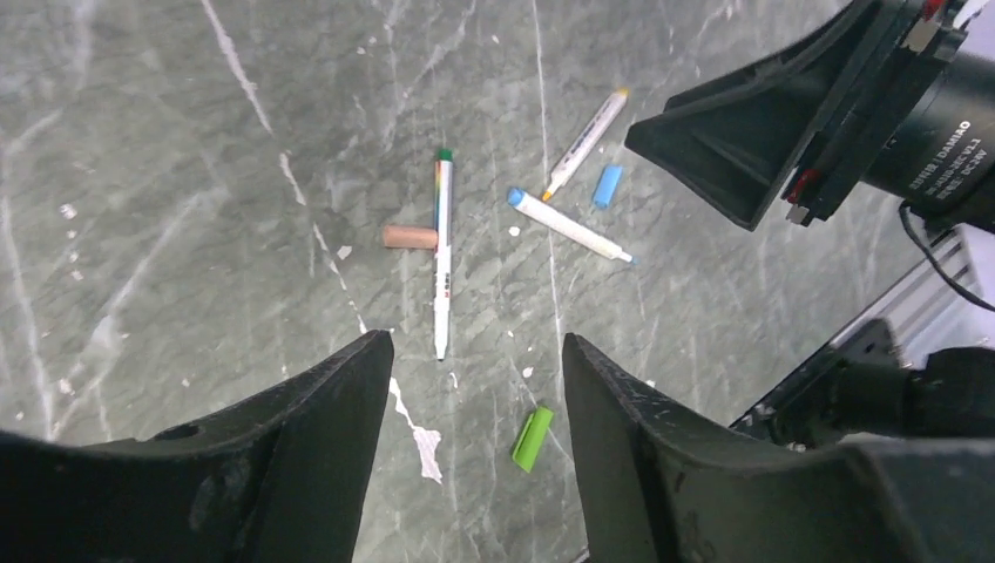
Suppose the white pen at (444, 164) leans over sideways onto the blue cap at (613, 170). Which side of the white pen at (444, 164) should be propped, right or left, camera's view? -> right
Taking x as the pixel column, increasing rightward, which object would argmax over x return: the white pen at (444, 164) or the blue cap at (613, 170)? -> the blue cap
